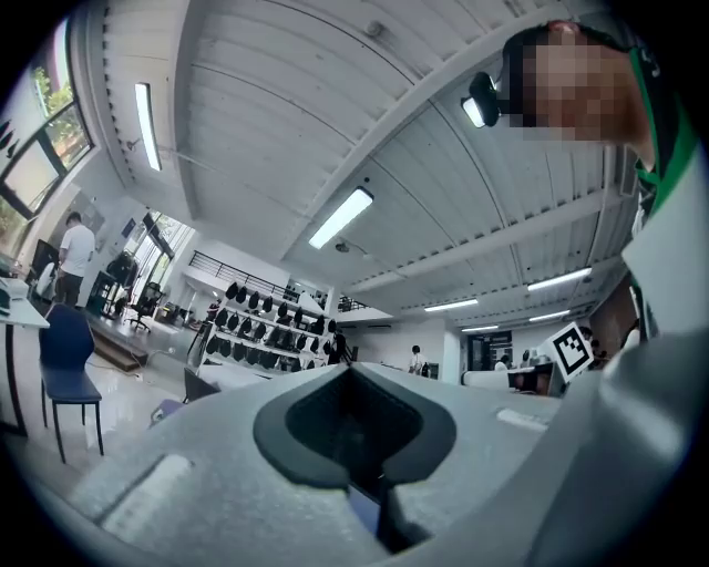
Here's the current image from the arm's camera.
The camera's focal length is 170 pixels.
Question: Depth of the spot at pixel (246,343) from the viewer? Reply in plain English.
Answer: I'd say 220 cm.

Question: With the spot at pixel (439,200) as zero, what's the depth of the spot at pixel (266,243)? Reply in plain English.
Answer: Around 139 cm deeper.

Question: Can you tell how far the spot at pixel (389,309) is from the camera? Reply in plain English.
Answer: I'd estimate 496 cm.

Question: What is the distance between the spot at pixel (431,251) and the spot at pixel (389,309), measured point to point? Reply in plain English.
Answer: 279 cm or so.

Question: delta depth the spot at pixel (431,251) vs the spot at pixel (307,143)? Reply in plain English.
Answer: Approximately 119 cm.

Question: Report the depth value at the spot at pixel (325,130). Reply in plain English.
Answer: About 120 cm from the camera.

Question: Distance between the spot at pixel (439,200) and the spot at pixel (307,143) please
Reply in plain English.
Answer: Estimated: 154 cm.

